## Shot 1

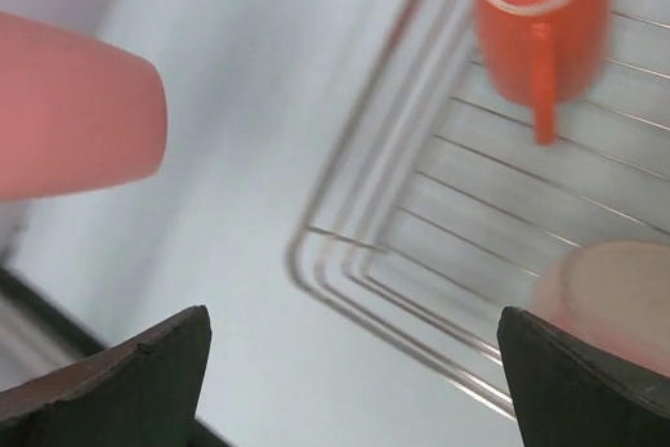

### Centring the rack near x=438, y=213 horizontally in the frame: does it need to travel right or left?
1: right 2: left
2

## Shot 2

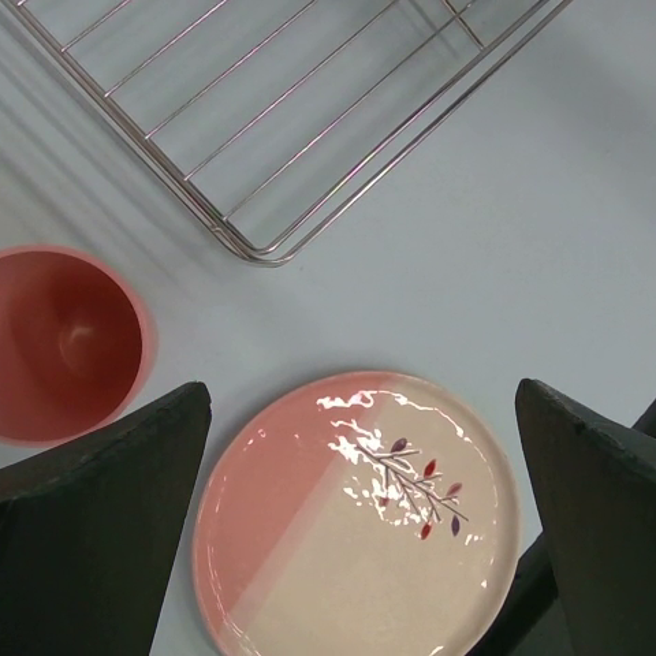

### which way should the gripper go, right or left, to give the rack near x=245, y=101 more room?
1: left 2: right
2

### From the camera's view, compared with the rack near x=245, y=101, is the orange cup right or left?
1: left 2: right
1

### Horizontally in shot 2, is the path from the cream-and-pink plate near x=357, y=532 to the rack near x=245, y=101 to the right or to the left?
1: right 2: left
2

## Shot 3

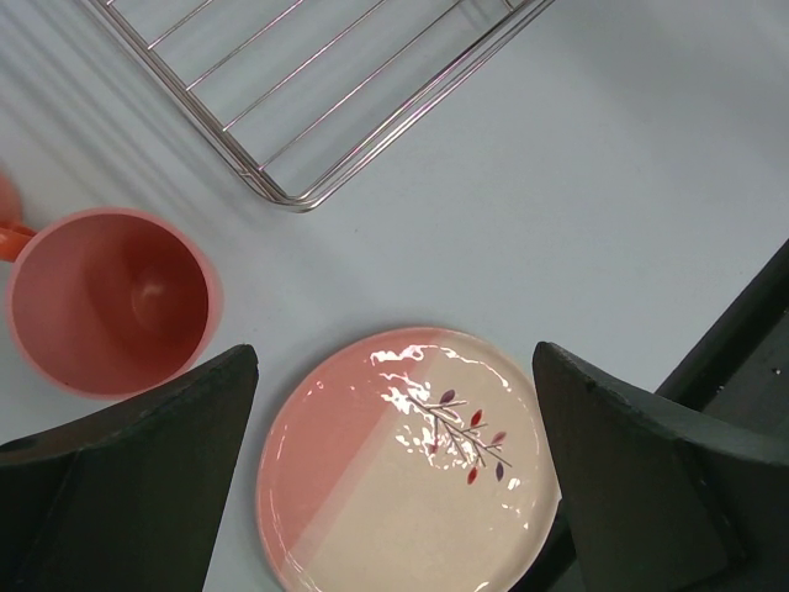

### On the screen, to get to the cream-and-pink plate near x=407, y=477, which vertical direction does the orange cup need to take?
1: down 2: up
1

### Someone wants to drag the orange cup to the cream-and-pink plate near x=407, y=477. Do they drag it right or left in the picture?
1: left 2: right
2

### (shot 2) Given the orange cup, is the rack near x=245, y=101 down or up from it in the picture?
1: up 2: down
1

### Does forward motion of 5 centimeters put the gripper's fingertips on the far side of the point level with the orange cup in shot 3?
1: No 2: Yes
1

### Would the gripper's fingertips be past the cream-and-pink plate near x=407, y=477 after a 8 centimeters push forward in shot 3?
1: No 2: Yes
2

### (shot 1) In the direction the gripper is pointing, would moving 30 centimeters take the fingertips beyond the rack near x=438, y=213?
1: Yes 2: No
1

